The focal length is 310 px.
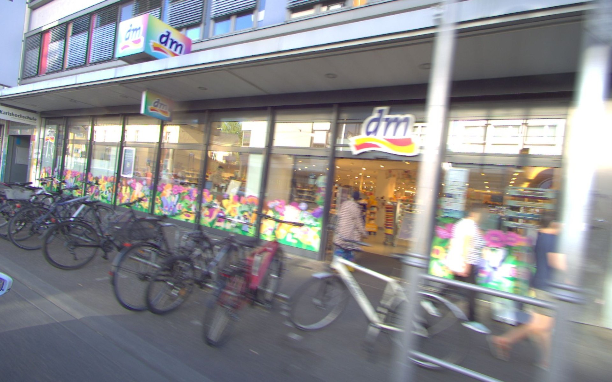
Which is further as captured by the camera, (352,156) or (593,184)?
(352,156)

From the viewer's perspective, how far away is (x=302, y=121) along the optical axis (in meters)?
6.91

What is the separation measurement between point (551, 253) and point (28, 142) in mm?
22168

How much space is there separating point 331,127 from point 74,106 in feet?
32.8

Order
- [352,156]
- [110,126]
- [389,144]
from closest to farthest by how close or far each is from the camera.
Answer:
[389,144] → [352,156] → [110,126]

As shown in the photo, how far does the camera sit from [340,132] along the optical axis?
25.8ft

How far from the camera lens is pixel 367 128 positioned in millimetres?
6060

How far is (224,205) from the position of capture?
802 cm

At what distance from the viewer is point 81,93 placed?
9317mm

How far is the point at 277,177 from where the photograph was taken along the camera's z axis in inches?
307

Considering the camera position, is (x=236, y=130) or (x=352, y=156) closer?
(x=352, y=156)

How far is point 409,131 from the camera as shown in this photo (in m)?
5.66

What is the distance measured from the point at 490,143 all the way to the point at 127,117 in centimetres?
1081

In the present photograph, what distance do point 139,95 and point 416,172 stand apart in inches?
379

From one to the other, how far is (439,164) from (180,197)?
26.7 feet

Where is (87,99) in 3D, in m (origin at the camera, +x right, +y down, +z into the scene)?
(-7.01, -3.08, 10.00)

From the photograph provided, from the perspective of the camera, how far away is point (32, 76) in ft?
47.6

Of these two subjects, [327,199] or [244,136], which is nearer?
[327,199]

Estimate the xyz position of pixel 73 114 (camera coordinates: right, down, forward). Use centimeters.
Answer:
(-890, -312, 1199)

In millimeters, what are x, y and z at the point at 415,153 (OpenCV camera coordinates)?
(1921, -785, 5585)

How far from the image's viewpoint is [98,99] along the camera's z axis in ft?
32.2

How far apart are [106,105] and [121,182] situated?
2.55 m

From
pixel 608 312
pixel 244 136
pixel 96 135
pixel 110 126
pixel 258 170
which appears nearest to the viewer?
pixel 608 312
